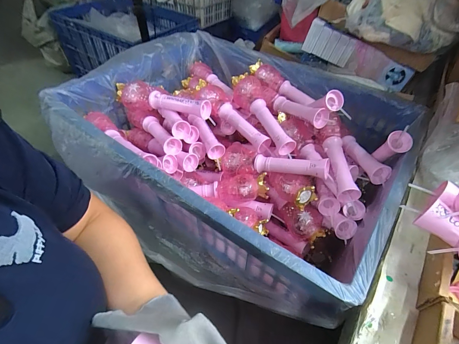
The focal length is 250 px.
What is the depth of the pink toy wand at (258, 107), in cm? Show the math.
Opposite edges: (239, 80), (287, 155)
True size ≈ 25.4 cm
Size in pixels = √((287 - 239)² + (155 - 80)²) = 89 px
Depth = focal length × true size / size in pixels = 250 × 25.4 / 89 = 71.3 cm
